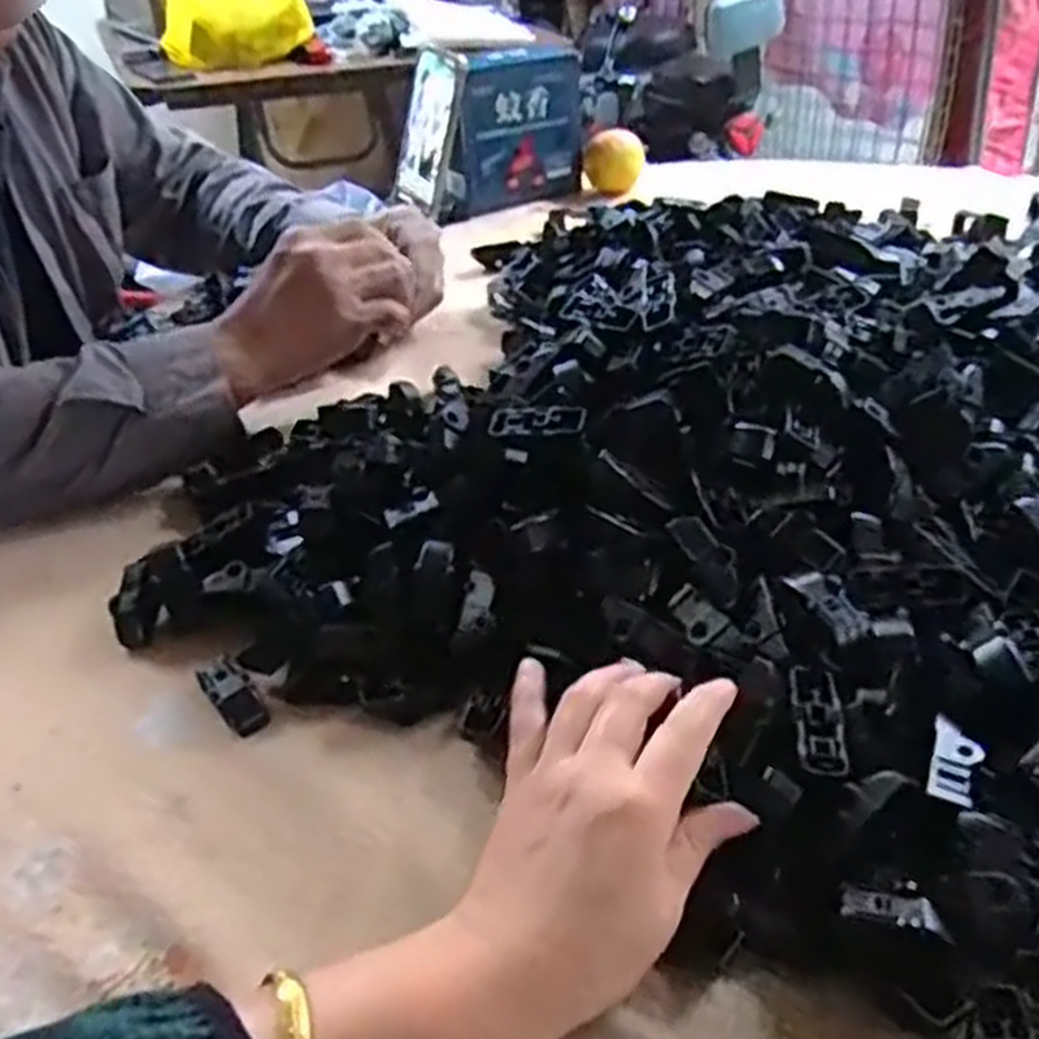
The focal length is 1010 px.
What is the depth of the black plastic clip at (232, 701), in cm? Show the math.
Endpoints: (211, 663), (260, 730)
True size ≈ 3.8 cm
Size in pixels = √((260 − 211)² + (730 − 663)²) = 83 px
Distance = focal length × true size / size in pixels = 1010 × 3.8 / 83 = 46.2 cm
